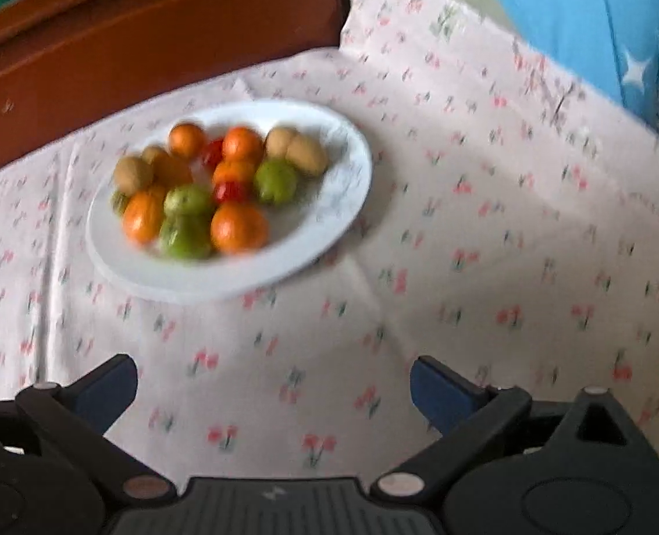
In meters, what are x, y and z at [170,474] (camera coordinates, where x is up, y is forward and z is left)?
(-0.097, 0.174, 0.071)

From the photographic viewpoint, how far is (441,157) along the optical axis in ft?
0.985

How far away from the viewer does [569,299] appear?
209 mm

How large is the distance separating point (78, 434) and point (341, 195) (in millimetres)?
223

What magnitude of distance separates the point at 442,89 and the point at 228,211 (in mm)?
208

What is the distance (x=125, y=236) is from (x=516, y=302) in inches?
9.58

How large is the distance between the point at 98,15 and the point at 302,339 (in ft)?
1.137

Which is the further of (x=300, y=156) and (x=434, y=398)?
(x=300, y=156)

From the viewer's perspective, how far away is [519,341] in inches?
7.84

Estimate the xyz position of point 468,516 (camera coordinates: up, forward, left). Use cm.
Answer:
(-3.4, 5.1, -2.0)

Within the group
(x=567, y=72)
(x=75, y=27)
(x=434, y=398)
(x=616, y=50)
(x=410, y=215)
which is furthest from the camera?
(x=75, y=27)

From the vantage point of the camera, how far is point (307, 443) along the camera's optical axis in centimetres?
18.0

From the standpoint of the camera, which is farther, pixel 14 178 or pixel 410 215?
pixel 14 178

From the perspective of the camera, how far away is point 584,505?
49mm

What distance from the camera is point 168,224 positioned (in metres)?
0.234

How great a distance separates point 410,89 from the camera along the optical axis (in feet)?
1.160

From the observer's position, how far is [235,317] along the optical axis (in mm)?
229

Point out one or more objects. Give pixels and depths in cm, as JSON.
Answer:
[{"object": "plate", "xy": [326, 221], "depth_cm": 25.4}]
